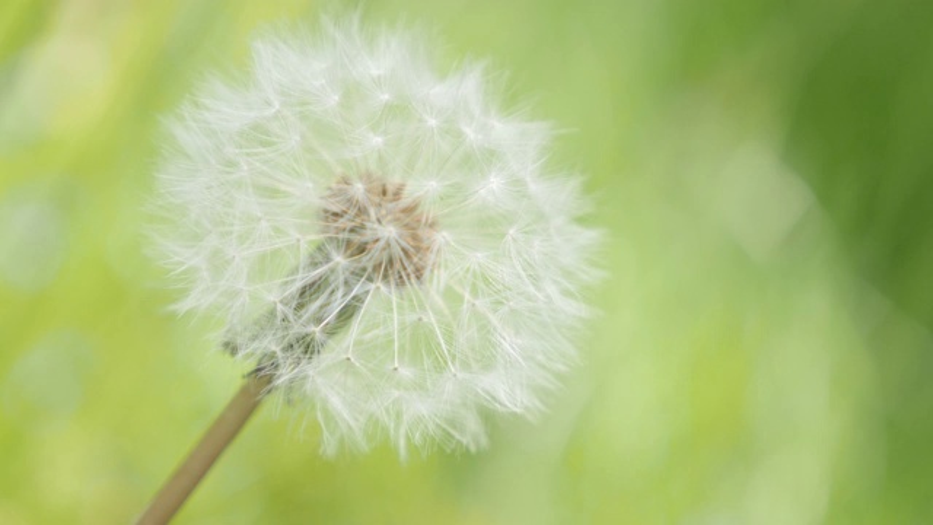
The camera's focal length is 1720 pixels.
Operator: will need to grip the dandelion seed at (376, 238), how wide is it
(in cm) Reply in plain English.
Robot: That'd be about 4.4 centimeters.
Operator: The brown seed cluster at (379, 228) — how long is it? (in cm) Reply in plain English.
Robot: Around 1.2 centimeters long.
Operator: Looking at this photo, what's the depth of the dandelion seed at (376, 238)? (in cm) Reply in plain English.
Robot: Close to 15.7 centimeters.
